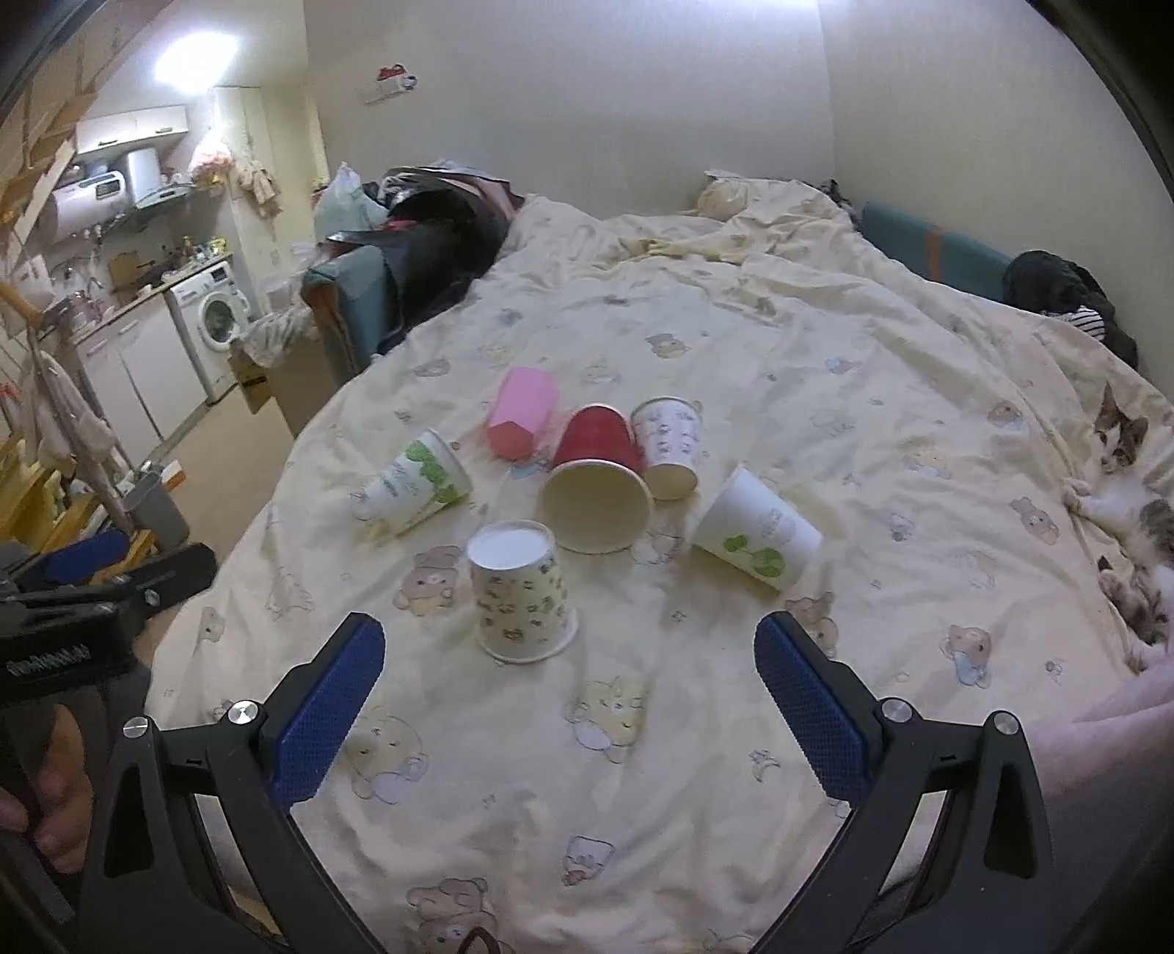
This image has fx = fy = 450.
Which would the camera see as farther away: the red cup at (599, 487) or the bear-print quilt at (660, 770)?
The red cup
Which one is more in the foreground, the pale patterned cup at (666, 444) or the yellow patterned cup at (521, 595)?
The yellow patterned cup
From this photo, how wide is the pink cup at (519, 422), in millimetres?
Roughly 59 mm
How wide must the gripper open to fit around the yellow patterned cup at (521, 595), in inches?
Roughly 2.1 in
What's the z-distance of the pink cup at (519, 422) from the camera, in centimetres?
Roughly 43.3 cm
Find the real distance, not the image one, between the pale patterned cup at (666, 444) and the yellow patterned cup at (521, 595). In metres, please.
Roughly 0.186 m
